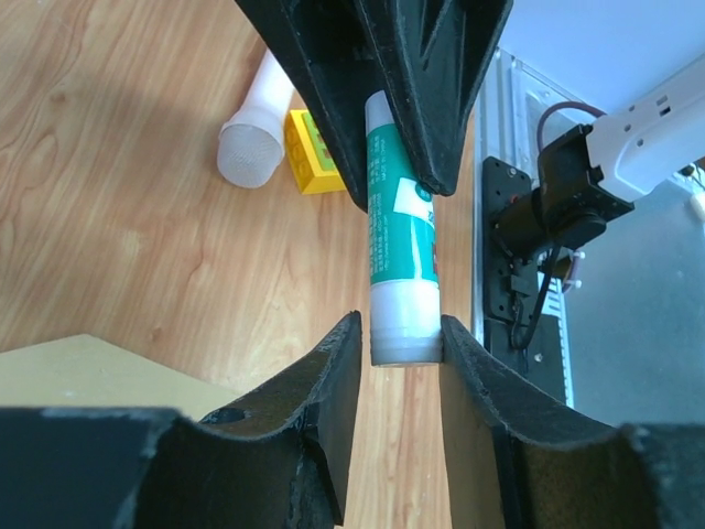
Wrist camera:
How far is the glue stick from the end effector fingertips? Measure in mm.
Distance is 30 millimeters.

